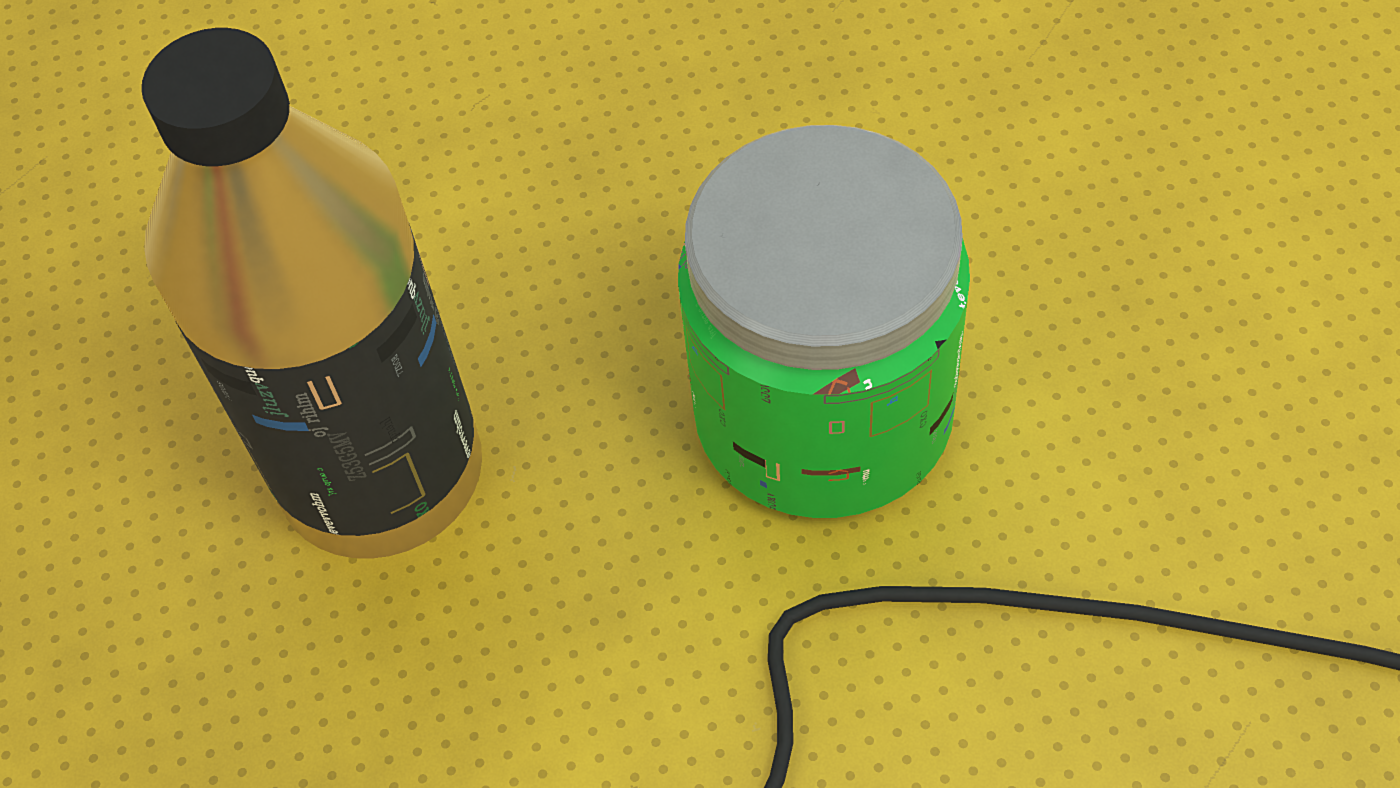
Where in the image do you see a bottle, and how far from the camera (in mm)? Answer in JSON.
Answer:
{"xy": [305, 303], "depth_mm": 418}

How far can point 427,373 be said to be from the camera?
47.3 cm

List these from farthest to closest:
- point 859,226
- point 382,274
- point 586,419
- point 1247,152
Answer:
point 1247,152 → point 586,419 → point 859,226 → point 382,274

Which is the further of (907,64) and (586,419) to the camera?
(907,64)

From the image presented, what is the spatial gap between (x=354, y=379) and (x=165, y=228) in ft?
0.199

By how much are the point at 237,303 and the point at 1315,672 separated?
0.306 meters

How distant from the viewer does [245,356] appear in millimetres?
430

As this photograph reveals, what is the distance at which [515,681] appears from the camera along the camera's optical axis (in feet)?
1.638

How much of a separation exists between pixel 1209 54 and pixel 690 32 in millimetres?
182

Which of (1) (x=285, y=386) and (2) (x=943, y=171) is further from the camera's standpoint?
(2) (x=943, y=171)

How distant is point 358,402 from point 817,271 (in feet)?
0.406

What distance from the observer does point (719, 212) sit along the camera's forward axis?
0.464 metres

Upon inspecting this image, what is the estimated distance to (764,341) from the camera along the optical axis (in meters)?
0.447

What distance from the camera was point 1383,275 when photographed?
55.4 cm

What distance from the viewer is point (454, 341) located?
563mm

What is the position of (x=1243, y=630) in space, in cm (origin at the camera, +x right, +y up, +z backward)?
(15.2, -6.6, -48.9)

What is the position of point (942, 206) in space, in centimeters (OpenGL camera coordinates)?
(6.4, 4.9, -46.1)

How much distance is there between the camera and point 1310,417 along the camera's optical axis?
52.9cm
